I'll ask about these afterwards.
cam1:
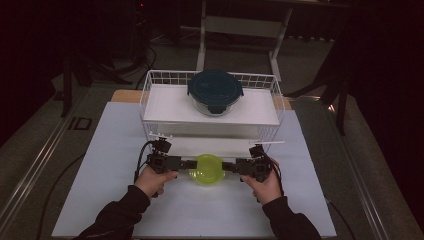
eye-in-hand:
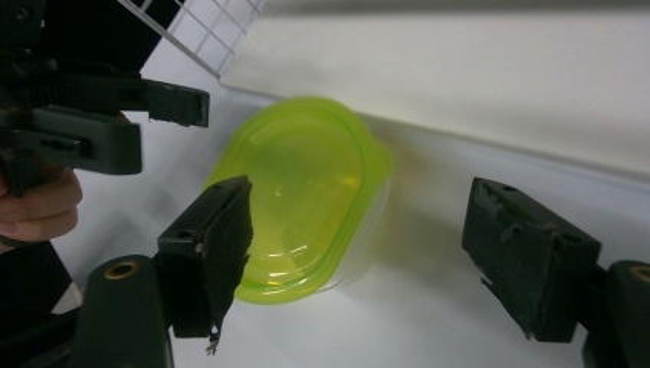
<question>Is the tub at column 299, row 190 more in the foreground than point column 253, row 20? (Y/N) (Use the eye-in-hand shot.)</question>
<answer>Y</answer>
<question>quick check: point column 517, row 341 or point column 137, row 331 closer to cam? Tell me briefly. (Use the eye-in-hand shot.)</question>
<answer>point column 137, row 331</answer>
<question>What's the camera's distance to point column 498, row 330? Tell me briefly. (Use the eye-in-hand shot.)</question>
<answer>I'd say 15 cm.</answer>
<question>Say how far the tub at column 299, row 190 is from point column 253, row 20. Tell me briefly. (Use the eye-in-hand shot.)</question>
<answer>Estimated: 28 cm.</answer>
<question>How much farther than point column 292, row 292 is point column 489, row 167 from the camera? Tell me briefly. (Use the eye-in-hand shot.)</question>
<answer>Approximately 4 cm.</answer>
